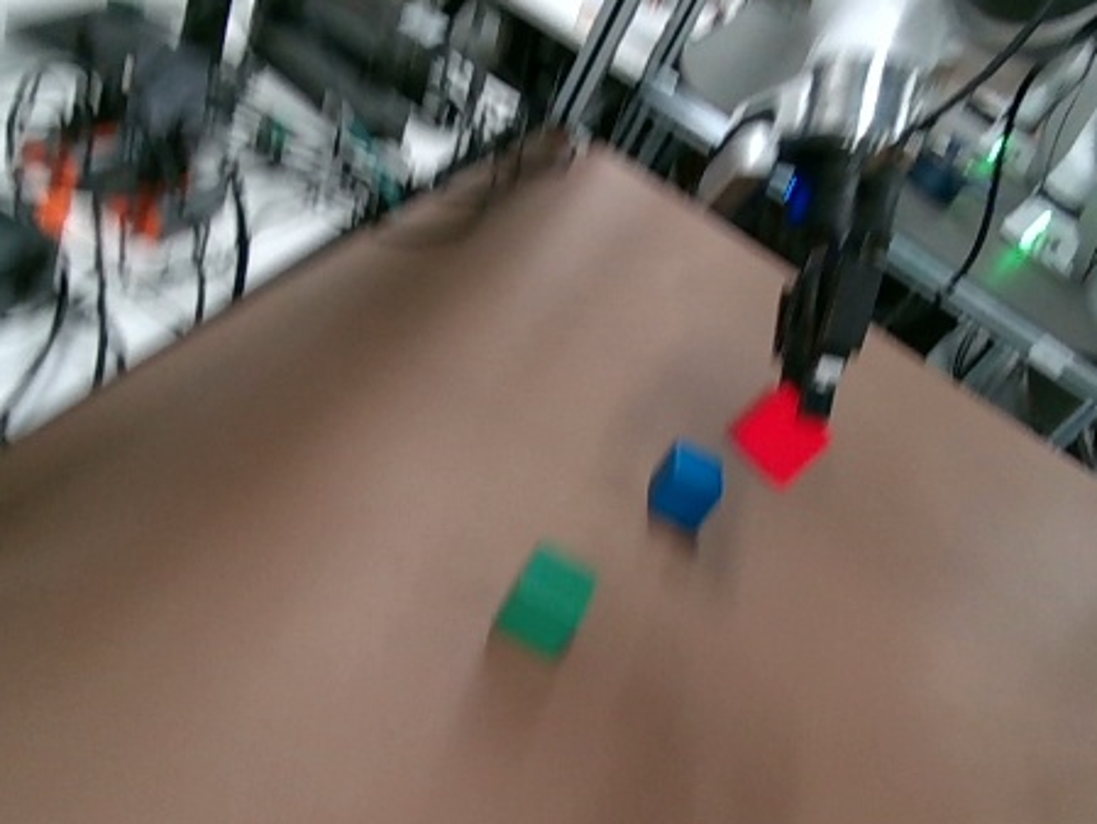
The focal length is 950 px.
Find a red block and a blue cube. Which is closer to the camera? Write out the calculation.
Red block: at (780, 436), depth ≈ 62.5 cm
Blue cube: at (685, 485), depth ≈ 81.3 cm
Compare the depths: 62.5 < 81.3
Closer: red block
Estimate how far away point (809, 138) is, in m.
0.570
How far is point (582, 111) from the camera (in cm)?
136.3
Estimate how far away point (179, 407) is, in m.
0.667
